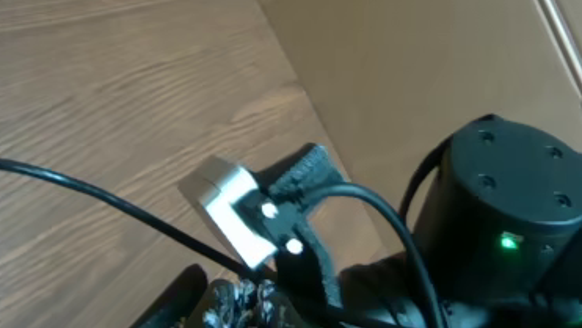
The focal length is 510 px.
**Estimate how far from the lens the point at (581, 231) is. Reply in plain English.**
The camera is 8.0 in from the point at (581, 231).

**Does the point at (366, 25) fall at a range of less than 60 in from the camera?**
Yes.

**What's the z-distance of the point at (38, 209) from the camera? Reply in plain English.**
Estimated at 20.0 in.

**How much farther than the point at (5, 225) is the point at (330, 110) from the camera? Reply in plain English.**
20.9 in behind.

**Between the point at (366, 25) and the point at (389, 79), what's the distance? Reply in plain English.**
Close to 4.2 in.

